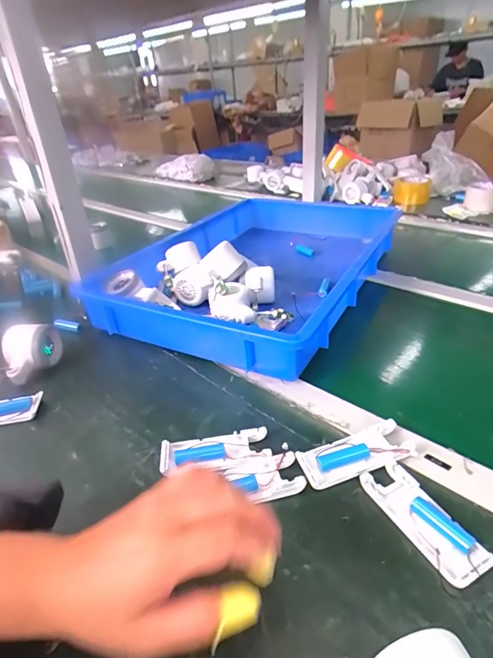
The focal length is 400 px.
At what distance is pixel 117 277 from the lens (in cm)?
60.0

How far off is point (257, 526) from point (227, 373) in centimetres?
26.0

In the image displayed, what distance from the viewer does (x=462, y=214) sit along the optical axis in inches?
37.20

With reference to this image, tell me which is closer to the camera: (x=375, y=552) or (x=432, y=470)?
(x=375, y=552)

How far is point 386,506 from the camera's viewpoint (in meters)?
0.338

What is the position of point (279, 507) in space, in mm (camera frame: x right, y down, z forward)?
(29, 156, 351)

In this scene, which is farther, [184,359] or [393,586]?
[184,359]

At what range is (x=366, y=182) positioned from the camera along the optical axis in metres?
1.118

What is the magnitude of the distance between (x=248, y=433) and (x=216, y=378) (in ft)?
0.351

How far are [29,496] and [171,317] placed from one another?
25.6cm

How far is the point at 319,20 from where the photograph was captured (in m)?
0.890

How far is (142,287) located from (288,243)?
0.376 meters

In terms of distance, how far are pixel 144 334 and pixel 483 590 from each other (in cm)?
44.9

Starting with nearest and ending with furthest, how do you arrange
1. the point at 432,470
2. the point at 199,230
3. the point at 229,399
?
the point at 432,470 < the point at 229,399 < the point at 199,230

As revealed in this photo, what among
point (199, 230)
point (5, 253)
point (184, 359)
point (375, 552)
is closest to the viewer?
point (375, 552)

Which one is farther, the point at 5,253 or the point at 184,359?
the point at 5,253

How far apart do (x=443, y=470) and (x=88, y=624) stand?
30.6 cm

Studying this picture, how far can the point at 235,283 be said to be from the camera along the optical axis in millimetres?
585

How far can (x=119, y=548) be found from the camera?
0.231 metres

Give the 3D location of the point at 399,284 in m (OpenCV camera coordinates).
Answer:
(0.257, -0.075, 0.676)

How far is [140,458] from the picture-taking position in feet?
1.331

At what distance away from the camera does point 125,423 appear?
1.461 ft

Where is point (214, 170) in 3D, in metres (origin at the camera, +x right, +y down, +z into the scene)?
(-0.124, -0.610, 1.544)
